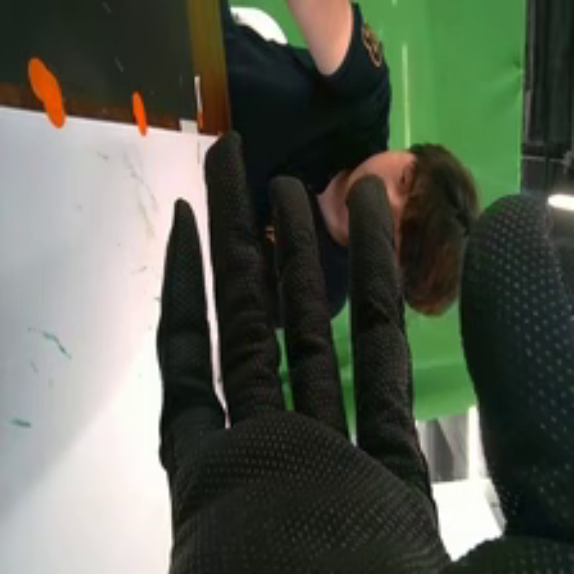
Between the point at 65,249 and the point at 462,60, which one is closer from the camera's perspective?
the point at 65,249

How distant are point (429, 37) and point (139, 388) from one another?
1.551m

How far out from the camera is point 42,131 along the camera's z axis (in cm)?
15.8

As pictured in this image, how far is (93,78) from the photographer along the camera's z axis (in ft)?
0.640

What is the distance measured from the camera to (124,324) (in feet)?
0.694

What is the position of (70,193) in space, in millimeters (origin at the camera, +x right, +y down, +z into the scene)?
(-132, -31, 173)

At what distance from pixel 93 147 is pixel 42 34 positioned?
42 mm

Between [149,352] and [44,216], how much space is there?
98 mm

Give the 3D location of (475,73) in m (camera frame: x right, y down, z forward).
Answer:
(0.884, -0.569, 1.367)

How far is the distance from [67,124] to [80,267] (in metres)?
0.049

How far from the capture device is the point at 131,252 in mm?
224

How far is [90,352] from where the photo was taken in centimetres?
18.2

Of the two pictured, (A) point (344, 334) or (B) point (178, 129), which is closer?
(B) point (178, 129)

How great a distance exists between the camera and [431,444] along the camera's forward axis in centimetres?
335.4

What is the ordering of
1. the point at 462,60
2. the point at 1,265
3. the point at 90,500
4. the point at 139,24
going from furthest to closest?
the point at 462,60, the point at 139,24, the point at 90,500, the point at 1,265

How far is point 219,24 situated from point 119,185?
306mm

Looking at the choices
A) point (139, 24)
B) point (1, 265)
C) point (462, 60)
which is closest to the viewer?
point (1, 265)

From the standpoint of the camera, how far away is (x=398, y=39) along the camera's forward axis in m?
1.374

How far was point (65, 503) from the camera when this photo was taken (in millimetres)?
160

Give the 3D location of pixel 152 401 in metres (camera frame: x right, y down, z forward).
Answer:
(-0.113, 0.054, 0.237)

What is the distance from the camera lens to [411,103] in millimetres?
1389

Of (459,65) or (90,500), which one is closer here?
(90,500)

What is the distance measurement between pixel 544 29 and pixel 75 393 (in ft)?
12.241
